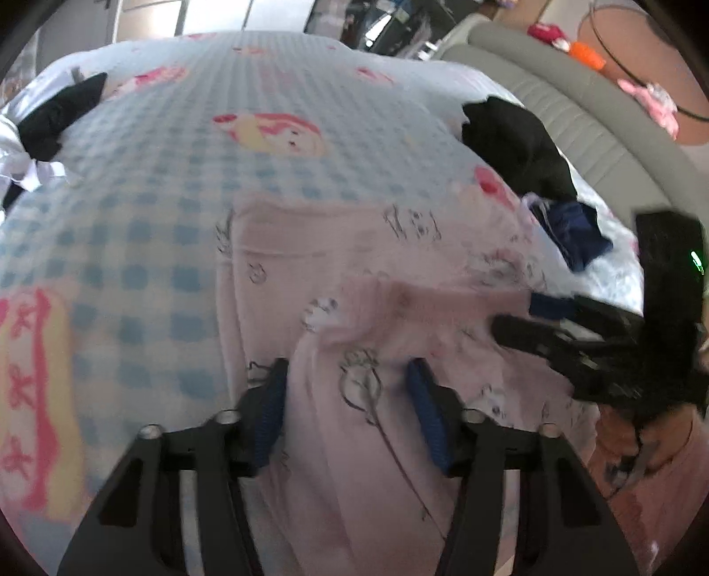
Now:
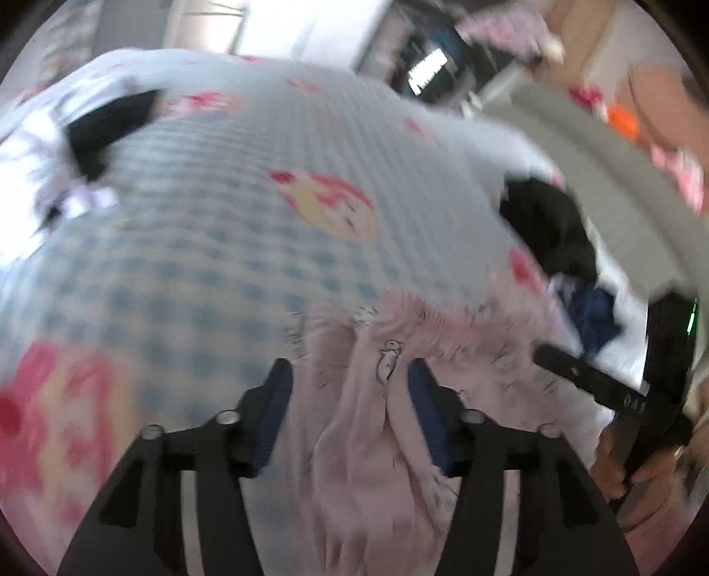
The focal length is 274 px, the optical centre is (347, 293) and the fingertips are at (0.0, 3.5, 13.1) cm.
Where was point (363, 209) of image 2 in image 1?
[308, 133]
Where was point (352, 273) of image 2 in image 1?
[295, 180]
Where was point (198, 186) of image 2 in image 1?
[142, 139]
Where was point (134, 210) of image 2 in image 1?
[83, 172]
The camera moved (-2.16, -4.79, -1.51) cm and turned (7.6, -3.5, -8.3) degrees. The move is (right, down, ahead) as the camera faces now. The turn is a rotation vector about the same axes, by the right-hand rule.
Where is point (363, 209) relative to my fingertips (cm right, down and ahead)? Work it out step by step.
Same point in image 1: (308, 133)
Lens distortion: too large to triangulate
Depth: about 30.1 cm
Right of the camera: about 1.8 cm
Down from the camera: about -9.6 cm
From the fingertips = (right, down, depth) - fingertips = (1.8, -9.6, 30.1) - (0.0, 3.5, 13.1) = (1.8, -13.1, 17.0) cm
If I closed now, would that point be between the fingertips? no
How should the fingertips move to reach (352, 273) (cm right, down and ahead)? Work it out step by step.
Same point in image 1: (295, 180)
Lens distortion: too large to triangulate
Depth: about 22.8 cm
Right of the camera = (x - centre x) * depth / focal length = (352 - 347) * 22.8 / 274 = 0.4 cm
Down from the camera = (y - centre y) * depth / focal length = (273 - 293) * 22.8 / 274 = -1.7 cm
From the fingertips = (right, down, depth) - fingertips = (0.4, -1.7, 22.8) - (0.0, 3.5, 13.1) = (0.4, -5.2, 9.7) cm
If I closed now, would that point be between the fingertips? no
